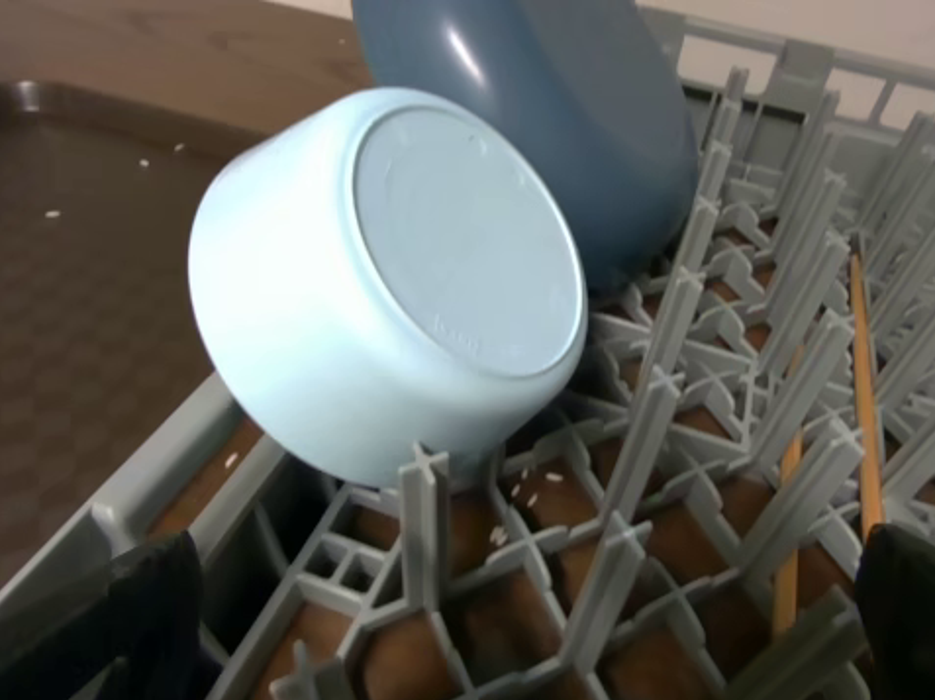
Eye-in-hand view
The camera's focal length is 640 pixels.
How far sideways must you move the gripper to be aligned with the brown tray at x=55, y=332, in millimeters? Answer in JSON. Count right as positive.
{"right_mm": -221}
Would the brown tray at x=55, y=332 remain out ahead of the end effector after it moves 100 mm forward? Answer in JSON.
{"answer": true}
